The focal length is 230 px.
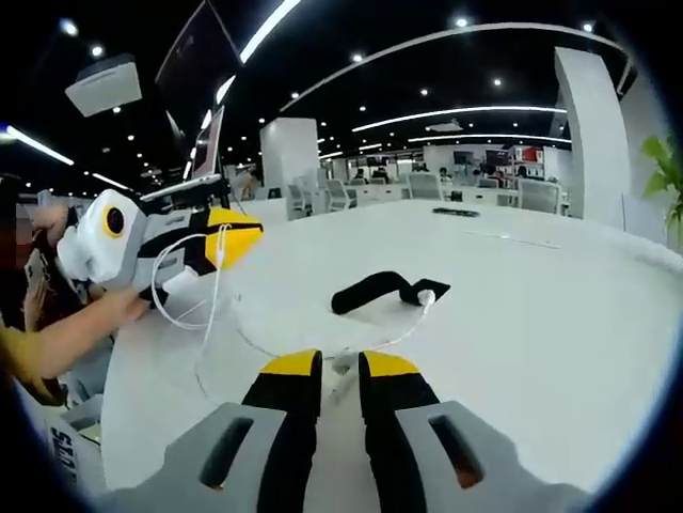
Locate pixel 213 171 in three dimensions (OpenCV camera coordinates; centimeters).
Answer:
(-38.4, -25.3, 58.0)

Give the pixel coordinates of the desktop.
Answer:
[534,309]

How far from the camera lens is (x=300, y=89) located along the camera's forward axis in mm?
3238

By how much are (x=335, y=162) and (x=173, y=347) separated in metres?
5.618

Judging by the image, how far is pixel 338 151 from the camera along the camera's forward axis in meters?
5.202

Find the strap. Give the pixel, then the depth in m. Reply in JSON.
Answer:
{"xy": [372, 289], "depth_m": 0.187}

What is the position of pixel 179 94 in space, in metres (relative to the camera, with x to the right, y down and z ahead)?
(-2.467, -2.468, 2.141)

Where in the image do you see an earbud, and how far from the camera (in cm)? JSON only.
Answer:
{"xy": [425, 298], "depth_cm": 18.8}

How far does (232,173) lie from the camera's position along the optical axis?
5.064 meters

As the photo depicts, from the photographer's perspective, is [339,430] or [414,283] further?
[414,283]

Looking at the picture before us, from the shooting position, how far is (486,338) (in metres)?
0.137

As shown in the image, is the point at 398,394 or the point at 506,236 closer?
the point at 398,394

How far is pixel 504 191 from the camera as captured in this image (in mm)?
1935

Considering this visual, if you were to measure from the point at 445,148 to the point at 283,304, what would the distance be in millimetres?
5719

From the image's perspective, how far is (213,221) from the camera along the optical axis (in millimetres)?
177

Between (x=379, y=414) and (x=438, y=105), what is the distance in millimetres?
5263

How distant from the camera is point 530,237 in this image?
355mm

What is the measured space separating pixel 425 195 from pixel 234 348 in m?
2.509

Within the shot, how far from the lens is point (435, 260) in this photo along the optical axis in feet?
0.979

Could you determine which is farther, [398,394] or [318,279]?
[318,279]
